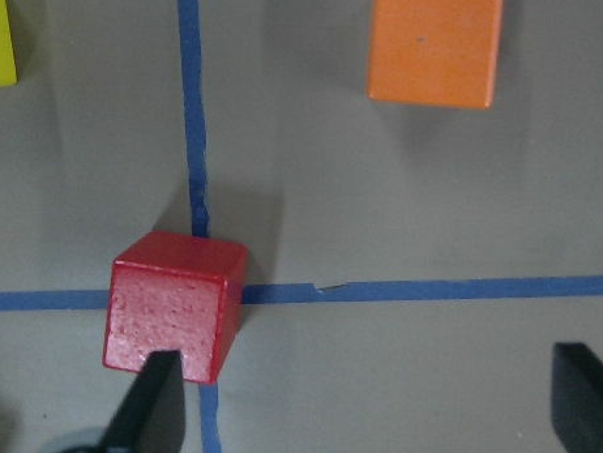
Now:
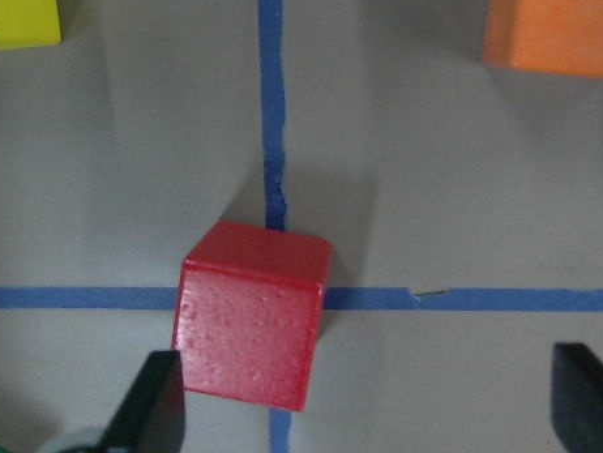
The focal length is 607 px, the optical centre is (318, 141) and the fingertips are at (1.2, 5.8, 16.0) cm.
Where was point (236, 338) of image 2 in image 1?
[158, 324]
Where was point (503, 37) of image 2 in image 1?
[368, 74]
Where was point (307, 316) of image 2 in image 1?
[216, 304]
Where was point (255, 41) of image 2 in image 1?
[179, 79]
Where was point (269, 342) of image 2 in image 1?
[186, 327]
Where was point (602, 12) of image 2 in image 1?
[435, 54]
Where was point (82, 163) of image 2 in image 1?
[35, 185]
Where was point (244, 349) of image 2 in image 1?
[165, 333]
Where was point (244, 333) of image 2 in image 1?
[165, 320]
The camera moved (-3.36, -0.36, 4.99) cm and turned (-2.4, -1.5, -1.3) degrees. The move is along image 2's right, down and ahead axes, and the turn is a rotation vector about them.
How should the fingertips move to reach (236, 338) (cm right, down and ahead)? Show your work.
In image 1: (158, 324)
Lens distortion: small
Corrected for the turn = (158, 324) rotated by (2.4, 1.5, 1.3) degrees = (173, 292)
Disparity in x = 173 - 236 = -63 px
Pixels from centre = 173 - 318 = -145 px
Depth = (focal length * move right - pixels from centre * move ahead) / disparity = (607 * (-3.36) - (-145) * 4.99) / (-63) = (-2039.52 - (-723.55)) / (-63) = -1315.97 / (-63) = 20.9 cm
Right of the camera = (x - centre x) * depth / focal length = (236 - 318) * 20.9 / 607 = -2.8 cm
Down from the camera = (y - centre y) * depth / focal length = (338 - 141) * 20.9 / 607 = 6.8 cm
Offset = (right, down, depth) - fingertips = (-2.8, 6.8, 20.9) - (1.2, 5.8, 16.0) = (-4.0, 1.0, 4.9) cm
Between the fingers? no
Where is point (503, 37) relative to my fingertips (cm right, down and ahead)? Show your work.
In image 1: (368, 74)
Lens distortion: small
Corrected for the turn = (368, 74) rotated by (2.4, 1.5, 1.3) degrees = (386, 49)
Disparity in x = 386 - 503 = -117 px
Pixels from centre = 386 - 318 = 68 px
Depth = (focal length * move right - pixels from centre * move ahead) / disparity = (607 * (-3.36) - 68 * 4.99) / (-117) = (-2039.52 - 339.32) / (-117) = -2378.84 / (-117) = 20.3 cm
Right of the camera = (x - centre x) * depth / focal length = (503 - 318) * 20.3 / 607 = 6.2 cm
Down from the camera = (y - centre y) * depth / focal length = (37 - 141) * 20.3 / 607 = -3.5 cm
Offset = (right, down, depth) - fingertips = (6.2, -3.5, 20.3) - (1.2, 5.8, 16.0) = (5.0, -9.3, 4.3) cm
Between the fingers? no
